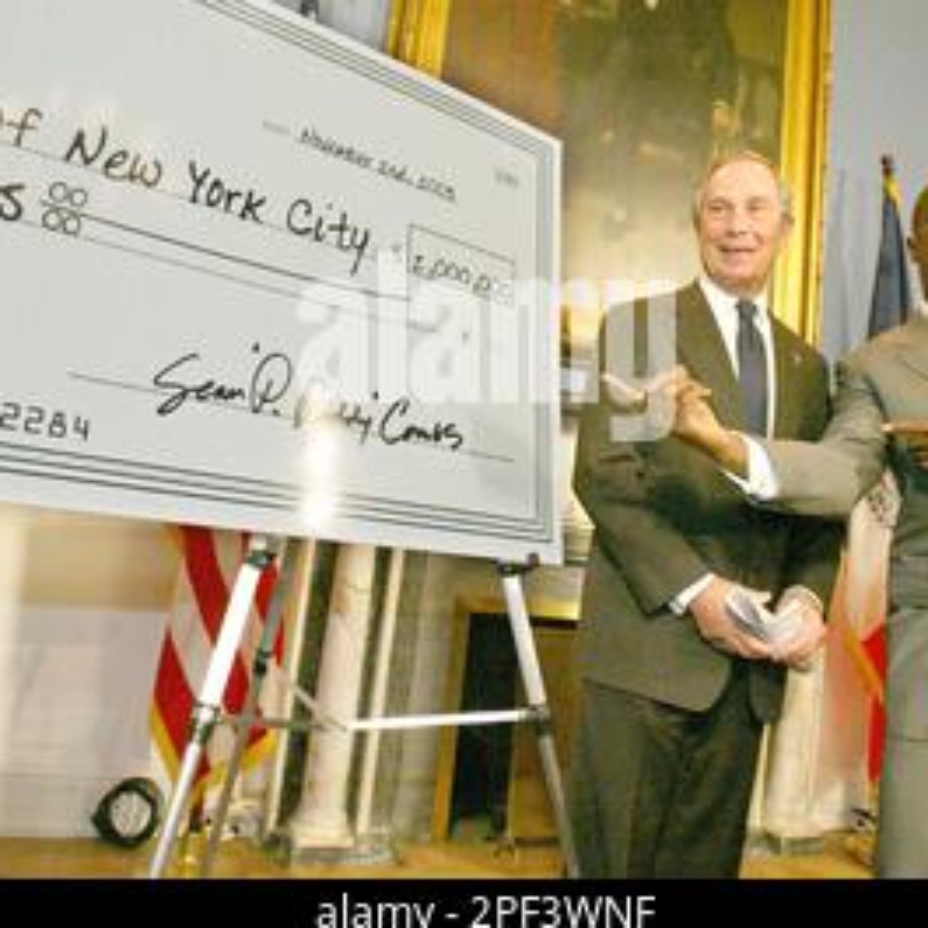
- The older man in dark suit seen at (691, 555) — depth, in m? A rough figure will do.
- Close to 1.77 m.
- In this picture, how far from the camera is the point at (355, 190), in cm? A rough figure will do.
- Looks like 171 cm.
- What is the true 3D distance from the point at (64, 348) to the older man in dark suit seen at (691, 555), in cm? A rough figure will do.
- 100 cm or so.
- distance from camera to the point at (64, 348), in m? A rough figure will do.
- Close to 1.42 m.
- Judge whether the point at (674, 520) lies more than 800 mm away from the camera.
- Yes
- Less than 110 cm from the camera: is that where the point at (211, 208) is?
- No
